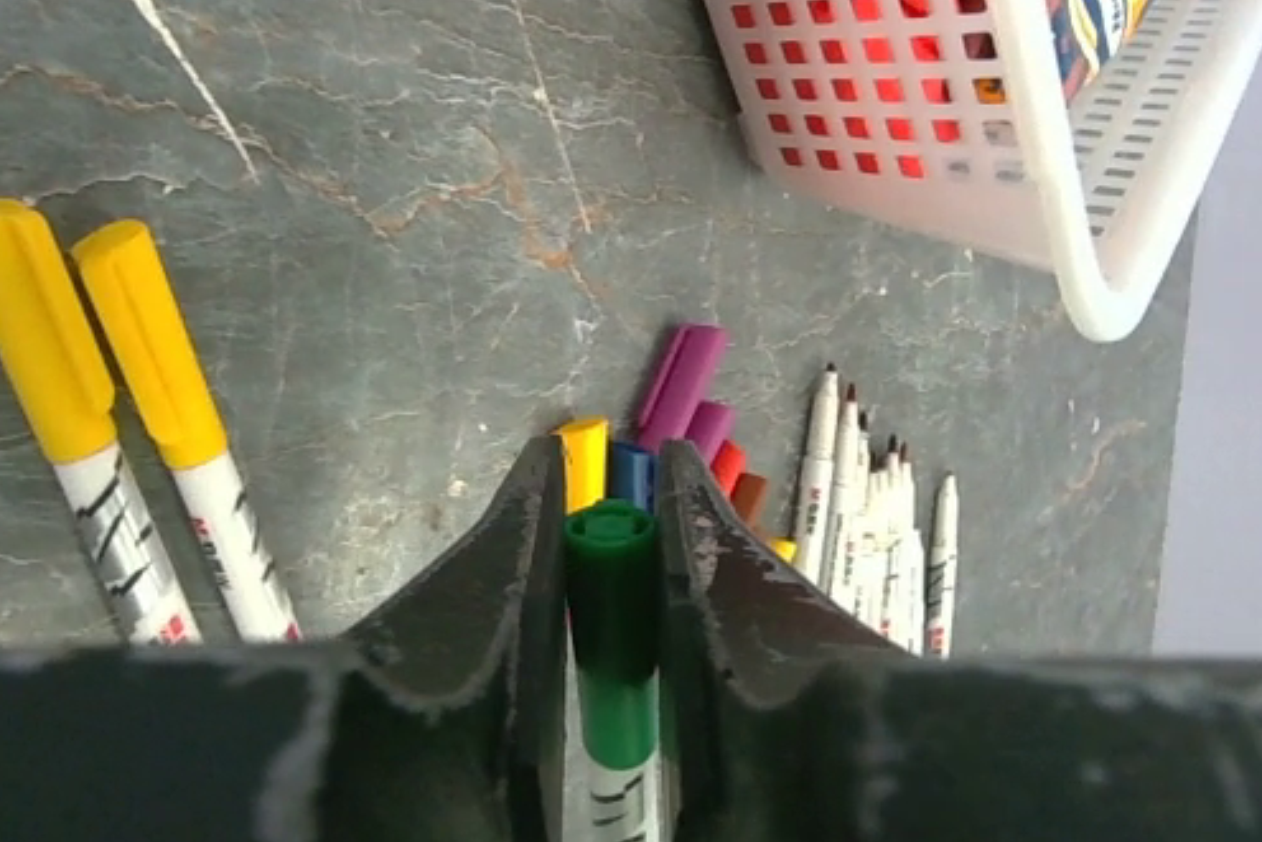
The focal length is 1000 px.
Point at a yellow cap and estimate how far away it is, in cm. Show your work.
Location: (123, 276)
Opposite edges: (104, 226), (199, 465)
Span in the image = √((199 − 104)² + (465 − 226)²) = 257 px
True span ≈ 4.2 cm
Distance from the camera = focal length × true span ÷ span in the image = 1000 × 4.2 ÷ 257 = 16.3 cm
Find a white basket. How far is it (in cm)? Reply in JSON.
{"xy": [876, 123], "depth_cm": 24.4}
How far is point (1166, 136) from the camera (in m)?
0.292
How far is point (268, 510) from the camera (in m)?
0.188
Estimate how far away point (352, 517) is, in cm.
20.2
